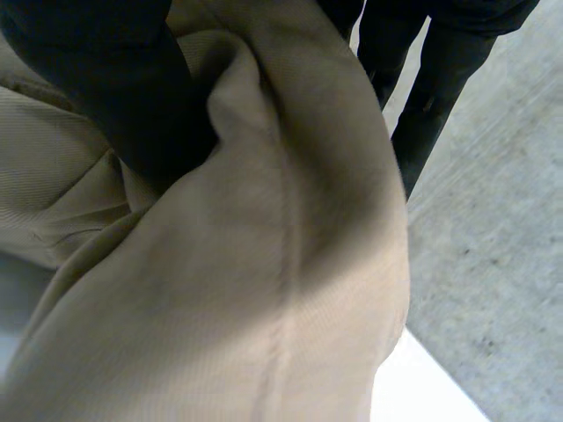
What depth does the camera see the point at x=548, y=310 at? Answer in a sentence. The point at x=548, y=310 sits about 0.474 meters away.
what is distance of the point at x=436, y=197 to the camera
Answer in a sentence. The camera is 0.571 meters from the point at x=436, y=197.
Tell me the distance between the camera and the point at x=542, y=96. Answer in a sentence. I'd say 0.524 meters.
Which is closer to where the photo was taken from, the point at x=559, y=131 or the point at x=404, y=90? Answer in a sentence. The point at x=559, y=131 is nearer the lens.
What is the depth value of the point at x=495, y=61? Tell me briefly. Approximately 0.564 meters.
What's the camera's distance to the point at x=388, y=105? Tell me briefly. 0.640 meters from the camera.
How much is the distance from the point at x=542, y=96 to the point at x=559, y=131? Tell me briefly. Looks like 0.062 meters.
